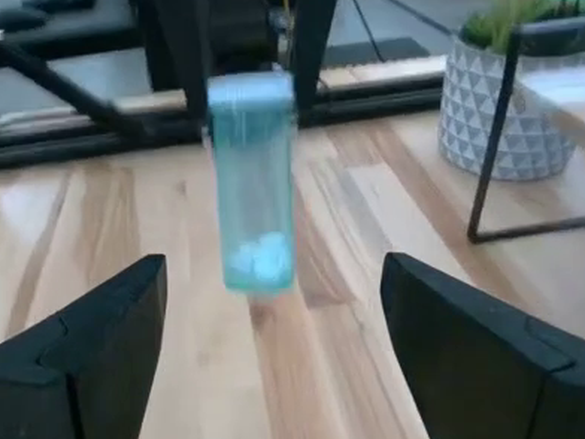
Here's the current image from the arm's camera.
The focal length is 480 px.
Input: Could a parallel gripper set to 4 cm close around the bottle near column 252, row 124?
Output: Yes.
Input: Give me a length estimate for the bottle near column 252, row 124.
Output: Around 6.4 cm.
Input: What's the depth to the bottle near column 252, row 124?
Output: Around 13.5 cm.
